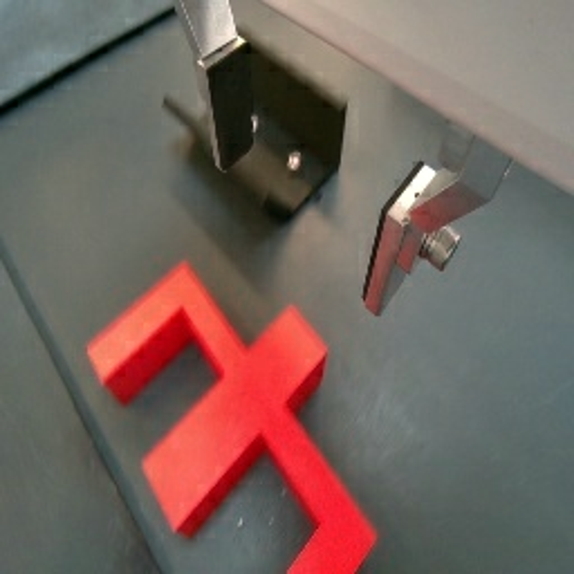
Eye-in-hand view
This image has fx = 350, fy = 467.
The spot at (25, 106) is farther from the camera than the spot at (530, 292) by 0.10 m.
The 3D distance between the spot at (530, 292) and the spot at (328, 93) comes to 0.18 m.
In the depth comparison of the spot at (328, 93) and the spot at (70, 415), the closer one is the spot at (70, 415).
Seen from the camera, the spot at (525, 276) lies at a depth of 0.25 m.
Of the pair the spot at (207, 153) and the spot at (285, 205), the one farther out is the spot at (207, 153).
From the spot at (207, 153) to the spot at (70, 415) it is 0.19 m.
